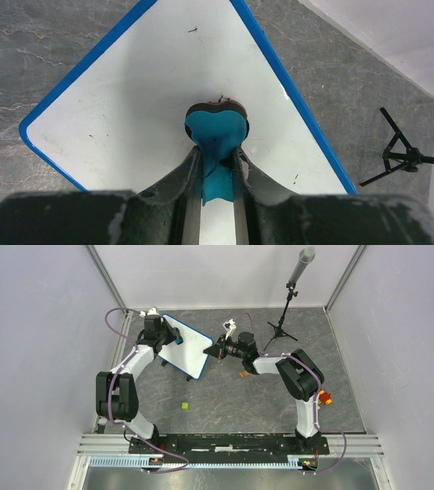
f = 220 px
Input: How far are you from the teal eraser located at (216, 125)? Measure from the fingertips. Measure in m.
Output: 0.025
